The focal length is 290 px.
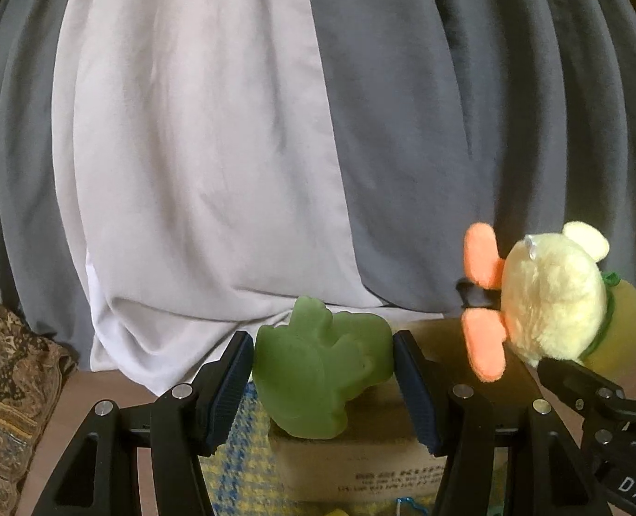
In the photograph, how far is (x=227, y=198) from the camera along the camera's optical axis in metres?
0.338

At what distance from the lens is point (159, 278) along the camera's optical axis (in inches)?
11.81

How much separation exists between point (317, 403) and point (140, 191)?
290 millimetres

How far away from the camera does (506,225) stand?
1.246 feet

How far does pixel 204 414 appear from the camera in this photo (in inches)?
2.53

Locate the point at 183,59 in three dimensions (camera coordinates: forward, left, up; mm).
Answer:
(267, 171, 251)

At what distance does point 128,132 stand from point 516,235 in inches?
20.26

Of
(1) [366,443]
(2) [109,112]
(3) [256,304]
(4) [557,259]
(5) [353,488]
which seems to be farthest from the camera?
(3) [256,304]

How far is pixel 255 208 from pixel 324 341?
267 millimetres

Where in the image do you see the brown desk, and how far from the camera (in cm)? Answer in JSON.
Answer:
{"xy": [93, 394], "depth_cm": 35.3}

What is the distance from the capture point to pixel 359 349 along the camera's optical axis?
0.307ft

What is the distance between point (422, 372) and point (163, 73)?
1.301 ft

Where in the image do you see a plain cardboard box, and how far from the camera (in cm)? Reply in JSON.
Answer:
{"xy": [362, 463], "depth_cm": 17.4}

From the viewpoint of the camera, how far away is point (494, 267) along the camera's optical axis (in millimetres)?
128

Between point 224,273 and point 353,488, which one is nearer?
point 353,488

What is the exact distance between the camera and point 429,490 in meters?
0.205

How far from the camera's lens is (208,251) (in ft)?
1.228

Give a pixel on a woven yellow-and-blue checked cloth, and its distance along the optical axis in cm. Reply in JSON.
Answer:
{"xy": [246, 473], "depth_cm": 26.3}

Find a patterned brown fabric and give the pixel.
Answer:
(0, 394)

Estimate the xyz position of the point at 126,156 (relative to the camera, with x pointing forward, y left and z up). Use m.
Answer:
(0.246, 0.209, 0.112)

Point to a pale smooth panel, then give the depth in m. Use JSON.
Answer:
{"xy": [186, 157], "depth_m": 0.321}

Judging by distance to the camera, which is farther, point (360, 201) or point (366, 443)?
point (360, 201)
